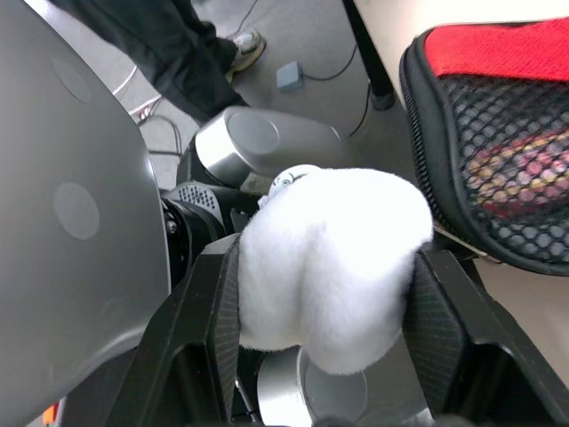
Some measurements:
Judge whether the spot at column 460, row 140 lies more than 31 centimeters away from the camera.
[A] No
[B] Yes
A

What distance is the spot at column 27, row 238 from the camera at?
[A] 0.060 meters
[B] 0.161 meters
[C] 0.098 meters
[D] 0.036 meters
C

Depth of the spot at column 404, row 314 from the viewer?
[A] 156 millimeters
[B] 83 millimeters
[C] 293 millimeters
B

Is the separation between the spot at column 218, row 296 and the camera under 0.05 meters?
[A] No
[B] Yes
A

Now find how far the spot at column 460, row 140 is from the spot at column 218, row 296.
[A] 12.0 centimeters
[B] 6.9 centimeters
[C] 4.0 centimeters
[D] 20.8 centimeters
A

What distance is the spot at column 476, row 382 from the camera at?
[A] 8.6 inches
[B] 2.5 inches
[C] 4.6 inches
B

